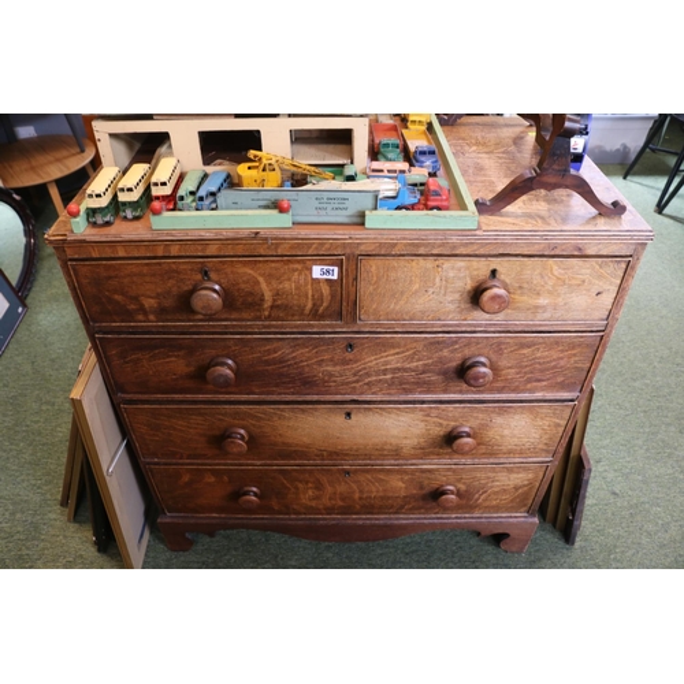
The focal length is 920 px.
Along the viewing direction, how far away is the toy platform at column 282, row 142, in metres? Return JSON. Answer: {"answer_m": 1.76}
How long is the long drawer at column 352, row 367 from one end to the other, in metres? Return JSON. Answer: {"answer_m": 0.95}
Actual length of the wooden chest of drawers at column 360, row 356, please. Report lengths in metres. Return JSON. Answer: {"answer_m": 1.02}
